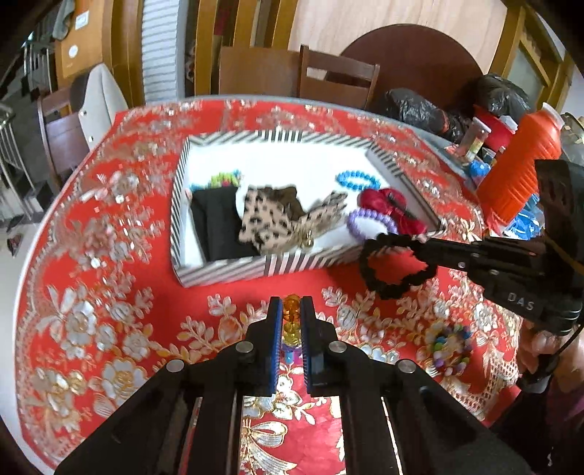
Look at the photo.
<question>From this vantage point, how far off is the striped box @ (234,269)? A rough figure will do. Spell it out.</question>
<answer>eighteen centimetres</answer>
<question>Distance from camera to the black scrunchie @ (396,263): does it exceed 50 centimetres?</question>
<answer>nope</answer>
<question>The spot at pixel (128,158) closer than 61 centimetres to the lens?</question>
<answer>yep</answer>
<question>Which is closer to where the photo was taken from, the spot at pixel (145,155) or the spot at pixel (301,376)?</question>
<answer>the spot at pixel (301,376)</answer>
<question>how far away is the spot at pixel (119,308) from the camera in this shot
A rough figure will do. Spell it out.</question>
<answer>sixteen centimetres</answer>
<question>From this vantage point, how far off is the spot at pixel (116,312)? A rough figure will do. Spell it out.</question>
<answer>sixteen centimetres</answer>
<question>Compute the depth of the spot at pixel (419,379) in camera coordinates. A rough figure will do. Spell it out.</question>
<answer>six centimetres</answer>
<question>25 centimetres: is the spot at pixel (475,260) farther than that from the camera?</question>
<answer>nope</answer>
